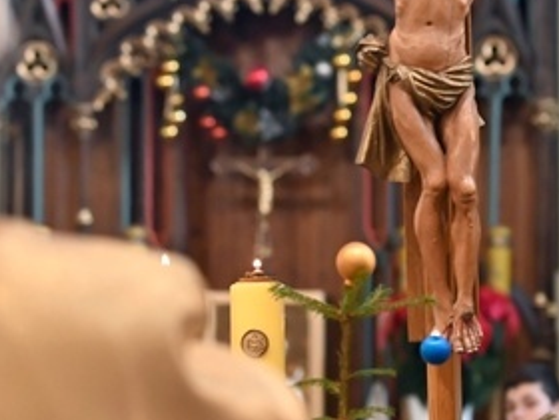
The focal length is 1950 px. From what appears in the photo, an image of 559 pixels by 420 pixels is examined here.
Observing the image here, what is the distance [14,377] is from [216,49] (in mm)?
6858

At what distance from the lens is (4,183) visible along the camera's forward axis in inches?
334

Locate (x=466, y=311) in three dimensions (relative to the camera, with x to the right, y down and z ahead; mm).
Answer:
(369, 200, 3853)

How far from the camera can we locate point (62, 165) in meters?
8.43

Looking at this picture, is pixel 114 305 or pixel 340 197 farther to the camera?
pixel 340 197

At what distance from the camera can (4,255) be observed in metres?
1.65

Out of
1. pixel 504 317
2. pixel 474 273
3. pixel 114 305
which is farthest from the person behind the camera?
pixel 504 317

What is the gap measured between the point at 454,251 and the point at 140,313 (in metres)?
2.31

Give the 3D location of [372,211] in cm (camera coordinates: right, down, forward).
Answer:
(40, 0, 832)

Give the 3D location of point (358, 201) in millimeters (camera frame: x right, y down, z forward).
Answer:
(339, -39, 8372)

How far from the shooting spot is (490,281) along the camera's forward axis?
7810mm

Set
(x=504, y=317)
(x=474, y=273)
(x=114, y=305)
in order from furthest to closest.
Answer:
(x=504, y=317), (x=474, y=273), (x=114, y=305)

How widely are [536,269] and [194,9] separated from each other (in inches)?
70.8

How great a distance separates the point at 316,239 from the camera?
846cm

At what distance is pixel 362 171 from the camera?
822cm

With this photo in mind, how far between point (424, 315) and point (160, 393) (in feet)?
8.08

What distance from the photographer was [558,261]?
8113mm

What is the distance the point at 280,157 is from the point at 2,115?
1197 millimetres

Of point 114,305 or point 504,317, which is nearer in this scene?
point 114,305

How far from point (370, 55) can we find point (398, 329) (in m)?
3.87

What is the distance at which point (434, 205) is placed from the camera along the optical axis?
3.89 metres

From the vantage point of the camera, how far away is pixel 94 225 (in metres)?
8.46

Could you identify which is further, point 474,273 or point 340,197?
point 340,197
